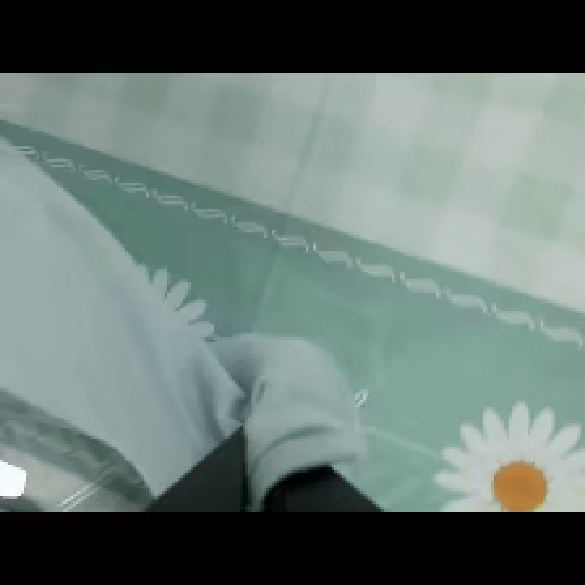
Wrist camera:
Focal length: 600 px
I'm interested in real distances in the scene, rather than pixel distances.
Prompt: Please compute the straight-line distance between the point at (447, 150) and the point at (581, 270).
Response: ~13.1 centimetres

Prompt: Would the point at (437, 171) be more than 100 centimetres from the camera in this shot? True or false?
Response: false

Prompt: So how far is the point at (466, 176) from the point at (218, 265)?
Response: ~20.3 centimetres

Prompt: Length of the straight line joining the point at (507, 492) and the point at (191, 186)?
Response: ~34.7 centimetres

